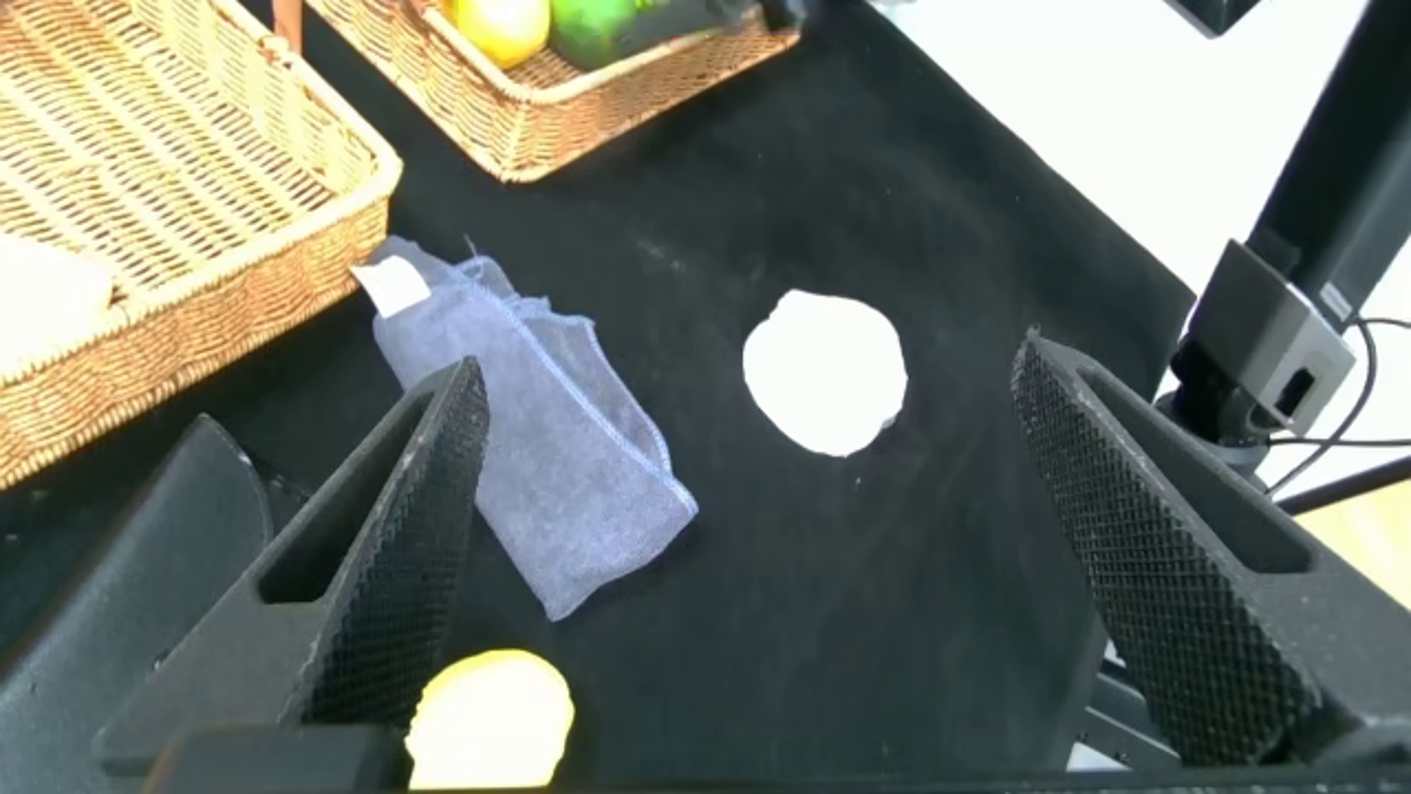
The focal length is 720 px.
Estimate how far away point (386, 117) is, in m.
0.441
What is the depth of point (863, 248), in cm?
55.8
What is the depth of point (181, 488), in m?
0.266
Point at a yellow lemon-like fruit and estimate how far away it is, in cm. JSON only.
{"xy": [492, 720], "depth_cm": 25.8}
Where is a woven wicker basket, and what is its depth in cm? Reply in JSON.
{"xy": [199, 168], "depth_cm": 36.6}
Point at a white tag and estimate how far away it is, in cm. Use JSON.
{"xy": [389, 279], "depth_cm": 35.1}
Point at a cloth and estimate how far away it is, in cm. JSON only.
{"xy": [585, 503], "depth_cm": 33.6}
